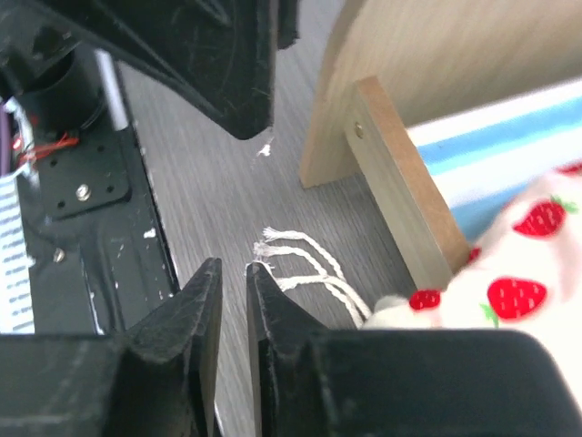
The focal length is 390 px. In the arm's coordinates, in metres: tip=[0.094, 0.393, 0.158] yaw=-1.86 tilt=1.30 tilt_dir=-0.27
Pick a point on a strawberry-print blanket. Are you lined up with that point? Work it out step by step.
Strawberry-print blanket: pixel (541, 284)
Spot straight below the gripper: (244, 332)
Offset right in the picture ≈ 0.102 m
Offset up in the picture ≈ -0.011 m (measured in the arm's xy plane; from this camera angle, the point appears above the landing spot)
Picture right, in the arm's axes = (cos(yaw), sin(yaw)) = (cos(-1.86), sin(-1.86)) = (-0.285, -0.958)
Picture up, in the arm's axes = (-sin(yaw), cos(yaw)) = (0.958, -0.285)
Move = offset right × picture right + offset up × picture up = 0.102 × (-0.285, -0.958) + (-0.011) × (0.958, -0.285) = (-0.040, -0.095) m
Goal = tip + move = (0.094, 0.393) + (-0.040, -0.095) = (0.054, 0.298) m
Distance to move = √((-0.040)² + (-0.095)²) = 0.103 m
Lined up (within 0.02 m)? 0.103 ≥ 0.02, so no
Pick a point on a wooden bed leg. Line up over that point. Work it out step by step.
Wooden bed leg: pixel (431, 243)
Spot straight below the gripper: (244, 332)
Offset right in the picture ≈ 0.089 m
Offset up in the picture ≈ 0.020 m
Picture right, in the arm's axes = (cos(yaw), sin(yaw)) = (cos(-1.86), sin(-1.86)) = (-0.285, -0.958)
Picture up, in the arm's axes = (-sin(yaw), cos(yaw)) = (0.958, -0.285)
Move = offset right × picture right + offset up × picture up = 0.089 × (-0.285, -0.958) + 0.020 × (0.958, -0.285) = (-0.006, -0.091) m
Goal = tip + move = (0.094, 0.393) + (-0.006, -0.091) = (0.088, 0.302) m
Distance to move = √((-0.006)² + (-0.091)²) = 0.091 m
Already lined up (within 0.02 m)? 0.091 ≥ 0.02, so no
